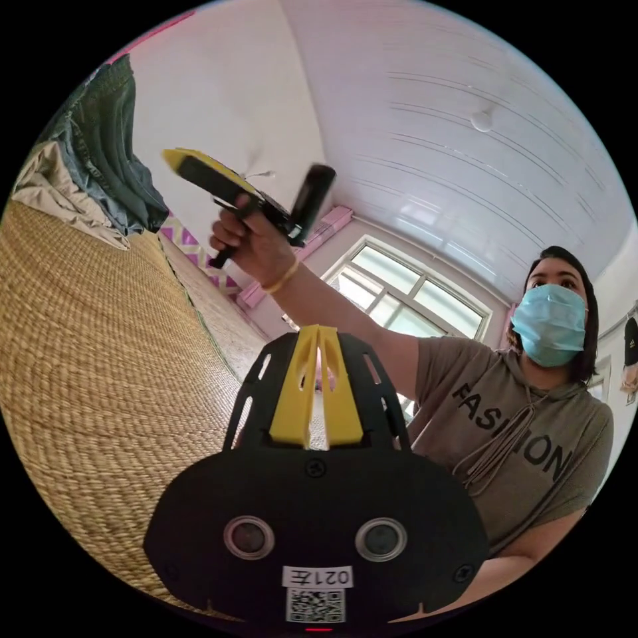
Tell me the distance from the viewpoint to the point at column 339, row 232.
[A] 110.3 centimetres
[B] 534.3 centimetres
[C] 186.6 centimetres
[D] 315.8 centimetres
[D]
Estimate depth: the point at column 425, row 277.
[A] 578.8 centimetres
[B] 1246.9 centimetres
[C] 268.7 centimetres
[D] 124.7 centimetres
[C]
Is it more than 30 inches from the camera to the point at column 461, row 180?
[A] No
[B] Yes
[B]
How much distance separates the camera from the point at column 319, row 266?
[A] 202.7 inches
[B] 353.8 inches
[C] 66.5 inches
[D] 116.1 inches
[D]
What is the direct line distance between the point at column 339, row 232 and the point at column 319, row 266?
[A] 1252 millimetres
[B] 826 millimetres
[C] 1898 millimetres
[B]
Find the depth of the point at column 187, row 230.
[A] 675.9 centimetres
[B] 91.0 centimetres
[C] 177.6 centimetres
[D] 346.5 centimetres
[C]
